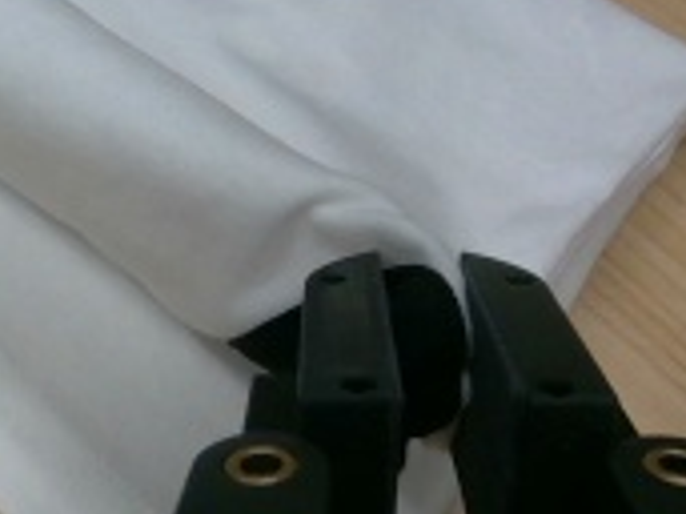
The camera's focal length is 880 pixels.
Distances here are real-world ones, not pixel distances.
What's the spatial distance between pixel 34,98 and pixel 463,42? -> ~4.4 inches
How much more distant than pixel 102,118 is pixel 210,367? -> Around 1.0 inches deeper.
From where this photo was taken, how far away is pixel 34,98? -> The depth is 5.4 inches.
Estimate depth: pixel 463,42. -> Around 8.4 inches.
Distance of pixel 639,230 from the lens? -> Approximately 7.5 inches.
Is pixel 38,54 nearer than 4 inches to the camera or not? (yes/no) -> No
